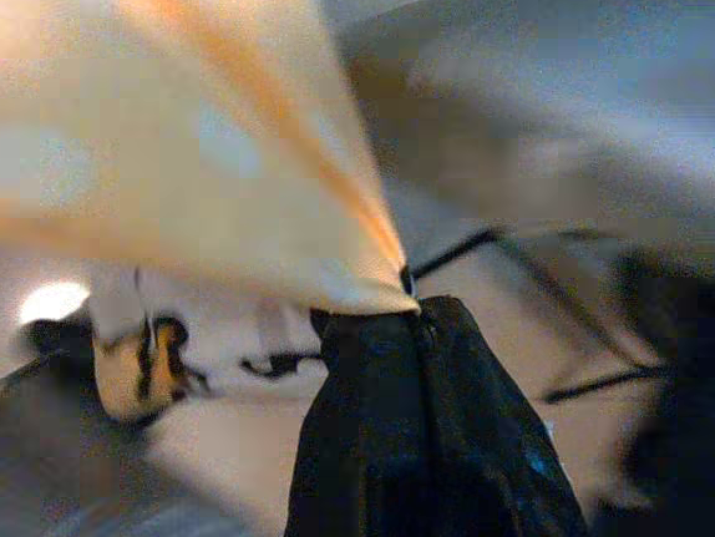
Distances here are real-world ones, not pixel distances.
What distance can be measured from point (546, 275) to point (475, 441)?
848 mm

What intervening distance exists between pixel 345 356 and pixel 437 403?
0.017m

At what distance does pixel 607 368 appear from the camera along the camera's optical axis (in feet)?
2.799

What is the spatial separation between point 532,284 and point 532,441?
0.841 metres

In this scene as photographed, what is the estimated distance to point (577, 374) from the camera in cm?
86.3

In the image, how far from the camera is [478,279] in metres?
0.840

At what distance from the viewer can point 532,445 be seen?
0.209 ft

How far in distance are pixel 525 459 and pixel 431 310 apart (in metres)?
0.031

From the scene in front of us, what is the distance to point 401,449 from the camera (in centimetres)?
6.2

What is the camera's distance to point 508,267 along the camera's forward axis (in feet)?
2.797

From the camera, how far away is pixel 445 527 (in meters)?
0.061

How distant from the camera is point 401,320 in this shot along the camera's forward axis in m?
0.085

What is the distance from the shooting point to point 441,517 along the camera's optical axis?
0.062 meters

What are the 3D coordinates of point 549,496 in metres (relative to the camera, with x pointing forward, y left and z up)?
(0.060, -0.023, -0.027)

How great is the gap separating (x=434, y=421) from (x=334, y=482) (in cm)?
1.5

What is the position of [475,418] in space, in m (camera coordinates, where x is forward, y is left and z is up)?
(0.064, -0.015, -0.019)

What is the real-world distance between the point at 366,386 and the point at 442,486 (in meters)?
0.016

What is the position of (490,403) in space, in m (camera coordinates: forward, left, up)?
(0.066, -0.017, -0.018)
